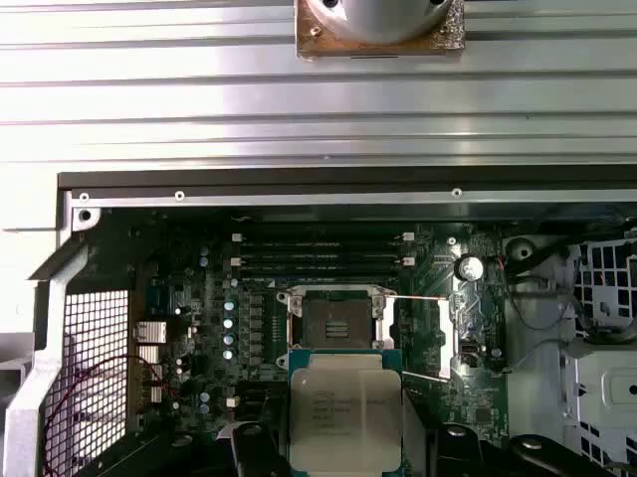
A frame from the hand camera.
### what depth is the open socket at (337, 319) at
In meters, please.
0.336 meters

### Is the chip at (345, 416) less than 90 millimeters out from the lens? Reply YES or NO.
NO

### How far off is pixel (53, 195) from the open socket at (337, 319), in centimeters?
22.3 centimeters

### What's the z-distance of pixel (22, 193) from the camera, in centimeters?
20.3 centimeters

